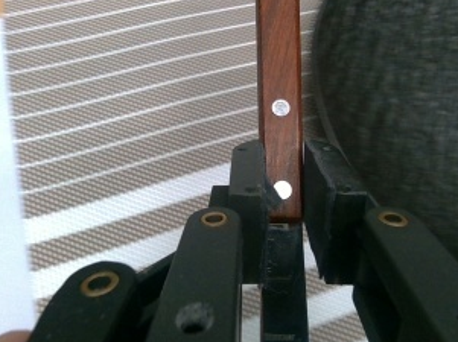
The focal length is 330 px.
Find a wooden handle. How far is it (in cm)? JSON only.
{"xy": [277, 99], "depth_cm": 9.7}
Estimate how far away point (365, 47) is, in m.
0.17
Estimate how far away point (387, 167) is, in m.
0.15
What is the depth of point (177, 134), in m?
0.16
